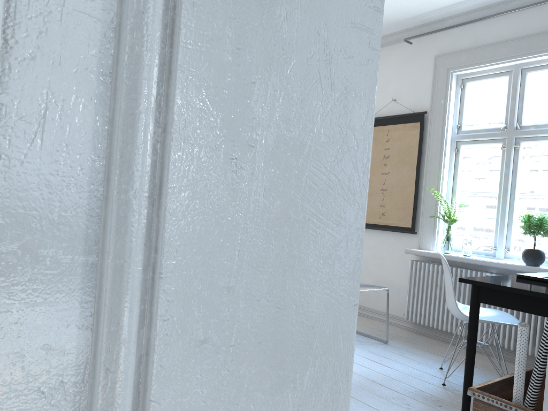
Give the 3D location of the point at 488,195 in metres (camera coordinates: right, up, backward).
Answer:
(1.82, 0.16, -4.03)

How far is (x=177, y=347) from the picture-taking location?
20 centimetres

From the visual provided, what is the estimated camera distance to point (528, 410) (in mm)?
1959

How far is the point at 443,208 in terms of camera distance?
4259mm

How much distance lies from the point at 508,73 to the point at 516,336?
6.94ft

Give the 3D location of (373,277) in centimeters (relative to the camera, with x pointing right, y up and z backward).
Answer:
(101, -64, -479)

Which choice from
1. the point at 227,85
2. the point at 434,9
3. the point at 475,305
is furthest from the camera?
the point at 434,9

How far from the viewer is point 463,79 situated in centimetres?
425

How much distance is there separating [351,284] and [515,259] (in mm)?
4029

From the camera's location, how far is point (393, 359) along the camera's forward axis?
3.43 metres

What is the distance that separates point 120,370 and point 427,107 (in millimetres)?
4592

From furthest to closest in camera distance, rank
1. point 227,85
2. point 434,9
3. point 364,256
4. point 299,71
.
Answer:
point 364,256
point 434,9
point 299,71
point 227,85

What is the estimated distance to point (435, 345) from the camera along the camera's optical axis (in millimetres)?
3902

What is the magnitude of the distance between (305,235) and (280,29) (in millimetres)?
98

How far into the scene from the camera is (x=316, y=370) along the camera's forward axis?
0.25m

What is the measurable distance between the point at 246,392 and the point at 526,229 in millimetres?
3847

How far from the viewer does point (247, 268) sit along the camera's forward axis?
215 mm

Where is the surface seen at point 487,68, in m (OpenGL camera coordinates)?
(1.80, 1.23, -4.01)

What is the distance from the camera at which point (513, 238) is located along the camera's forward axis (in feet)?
12.6

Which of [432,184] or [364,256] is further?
[364,256]

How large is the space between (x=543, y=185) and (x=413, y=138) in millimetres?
1208

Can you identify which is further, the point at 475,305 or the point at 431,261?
the point at 431,261

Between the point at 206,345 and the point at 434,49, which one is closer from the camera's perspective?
the point at 206,345
